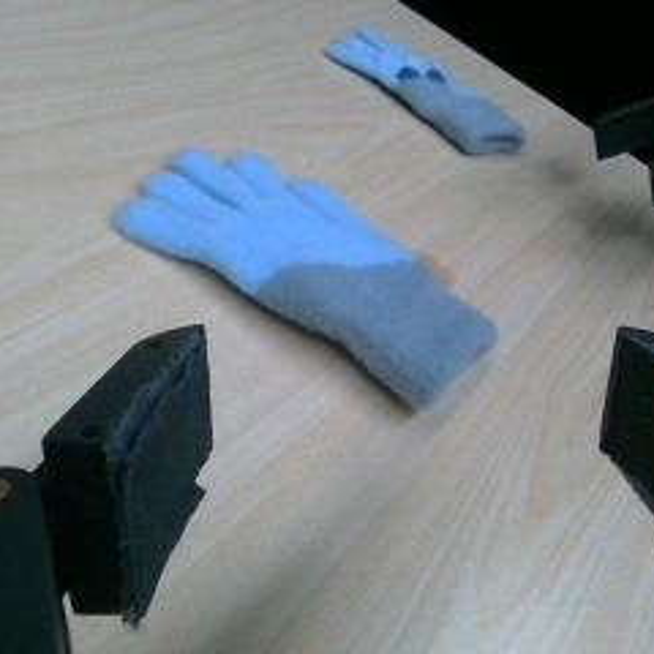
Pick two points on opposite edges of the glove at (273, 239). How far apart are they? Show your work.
Physical span ≈ 13.0 cm
Endpoints: (160, 172), (472, 357)
Span in pixels = √((472 − 160)² + (357 − 172)²) = 363 px
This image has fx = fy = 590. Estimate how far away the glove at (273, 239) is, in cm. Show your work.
Distance from the camera = focal length × physical span / span in pixels = 590 × 13.0 / 363 = 21.1 cm
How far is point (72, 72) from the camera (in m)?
0.250
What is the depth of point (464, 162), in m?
0.331
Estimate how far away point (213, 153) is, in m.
0.247
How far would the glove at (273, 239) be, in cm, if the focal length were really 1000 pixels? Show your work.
Distance from the camera = focal length × physical span / span in pixels = 1000 × 13.0 / 363 = 35.8 cm
